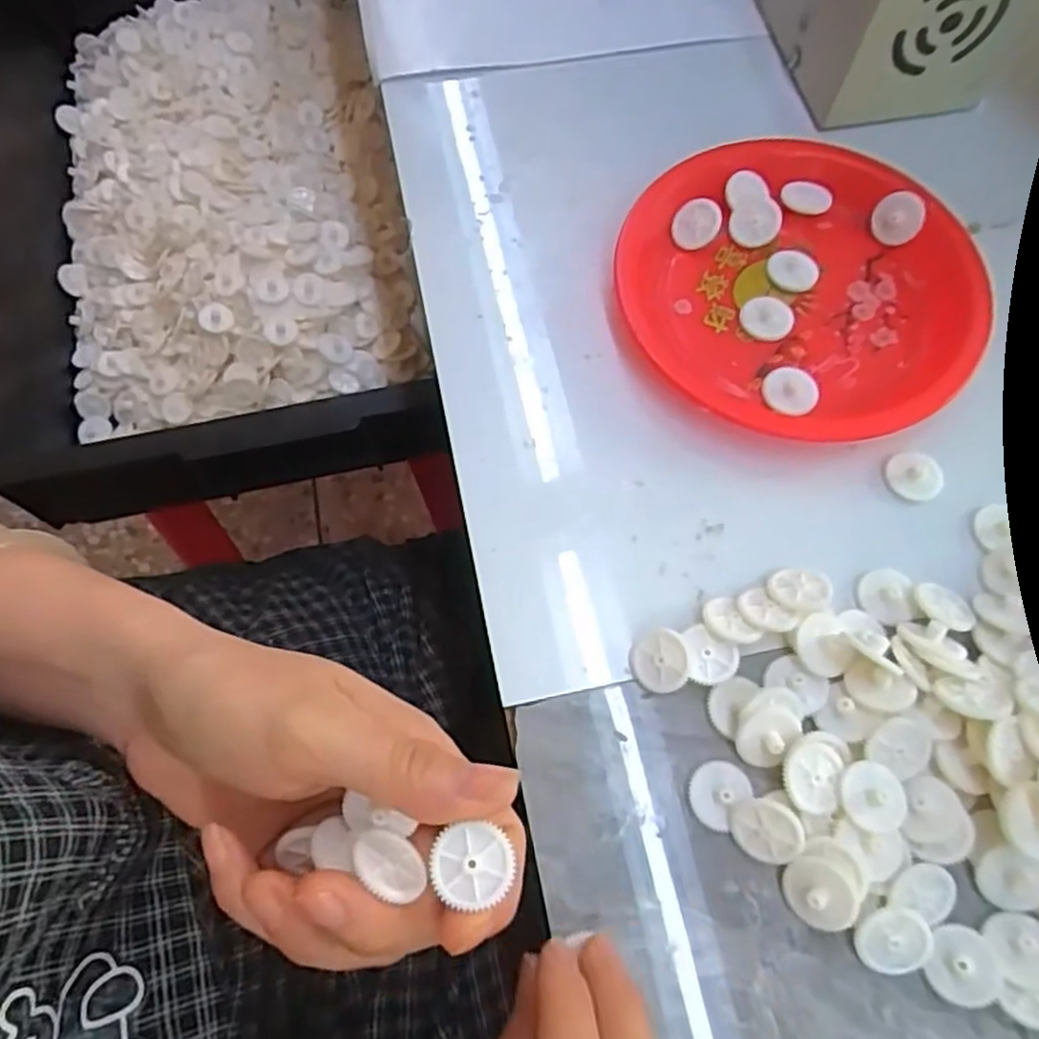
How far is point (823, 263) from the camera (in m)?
0.315
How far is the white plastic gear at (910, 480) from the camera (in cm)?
29.6
